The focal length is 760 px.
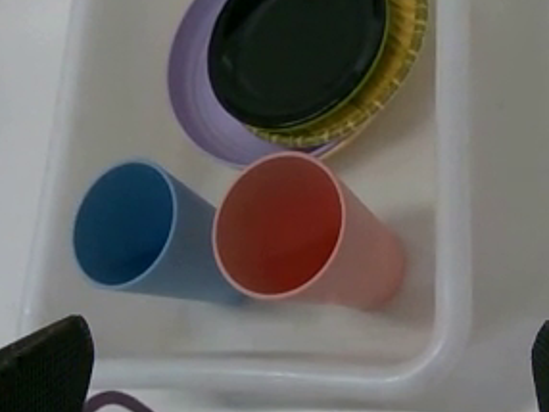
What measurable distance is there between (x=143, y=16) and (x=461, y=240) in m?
0.360

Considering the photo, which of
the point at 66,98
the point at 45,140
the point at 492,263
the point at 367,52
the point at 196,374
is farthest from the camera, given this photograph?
the point at 45,140

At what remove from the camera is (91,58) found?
1.903 feet

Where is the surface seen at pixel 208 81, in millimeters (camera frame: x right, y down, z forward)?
(-53, -101, 626)

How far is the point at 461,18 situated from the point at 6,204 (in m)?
0.509

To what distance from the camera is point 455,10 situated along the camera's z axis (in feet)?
1.382

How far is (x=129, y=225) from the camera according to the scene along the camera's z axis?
52.9 cm

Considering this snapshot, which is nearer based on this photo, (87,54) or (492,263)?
(492,263)

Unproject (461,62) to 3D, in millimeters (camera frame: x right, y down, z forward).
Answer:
(104, -79, 413)

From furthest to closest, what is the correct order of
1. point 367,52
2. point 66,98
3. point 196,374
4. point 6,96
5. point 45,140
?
point 6,96 > point 45,140 > point 66,98 > point 367,52 > point 196,374

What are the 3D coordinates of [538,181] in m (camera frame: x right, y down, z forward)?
(0.177, -0.017, 0.494)

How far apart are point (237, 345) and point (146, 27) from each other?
26.8cm

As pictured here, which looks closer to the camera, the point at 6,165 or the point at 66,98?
the point at 66,98

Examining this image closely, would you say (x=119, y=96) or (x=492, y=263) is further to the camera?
(x=119, y=96)

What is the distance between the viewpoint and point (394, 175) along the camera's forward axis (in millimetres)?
548

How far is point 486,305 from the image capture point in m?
0.488

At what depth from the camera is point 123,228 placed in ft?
1.735

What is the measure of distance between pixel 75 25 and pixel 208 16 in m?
0.111

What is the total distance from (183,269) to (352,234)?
12.3cm

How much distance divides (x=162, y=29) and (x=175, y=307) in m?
0.229

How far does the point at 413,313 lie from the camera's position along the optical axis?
50.9cm

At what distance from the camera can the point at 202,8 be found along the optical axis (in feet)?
2.093

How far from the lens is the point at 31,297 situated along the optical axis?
523mm
